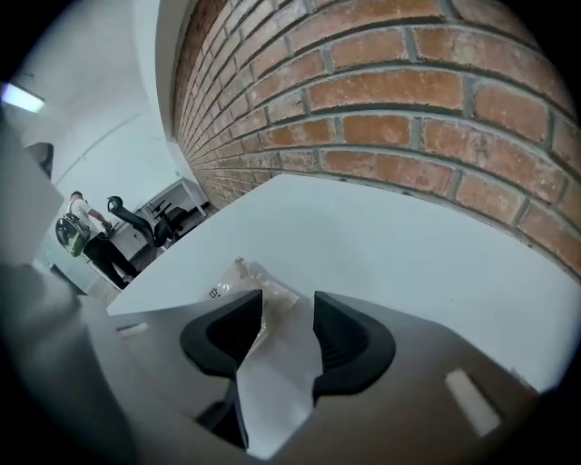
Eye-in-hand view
I'd like the distance from the camera to the spot at pixel (x=227, y=162).
(A) 599 millimeters
(B) 1049 millimeters
=> (A)
How far is the spot at pixel (x=237, y=221) from me, looking through this camera?
(A) 114 millimeters
(B) 237 millimeters
=> (B)
Looking at this photo, is the spot at pixel (x=371, y=248) or the spot at pixel (x=329, y=127) farther from where the picture was taken?
(A) the spot at pixel (x=329, y=127)
(B) the spot at pixel (x=371, y=248)
=> (A)
Please report the distance between the lens and the spot at pixel (x=371, y=130).
(A) 50 millimeters
(B) 88 millimeters
(C) 155 millimeters
(D) 29 millimeters
=> (C)
how far is the spot at pixel (x=355, y=198) from the spot at pixel (x=371, y=130) in real life
(A) 277 millimeters
(B) 66 millimeters
(C) 172 millimeters
(D) 107 millimeters
=> (D)
dist the spot at pixel (x=371, y=248) to the spot at pixel (x=329, y=127)?
(A) 207 millimeters
(B) 452 millimeters
(C) 95 millimeters
=> (A)
How far away does the spot at pixel (x=355, y=198) sit from the point where this was shot?
(A) 201 millimeters
(B) 378 millimeters
(C) 712 millimeters
=> (A)
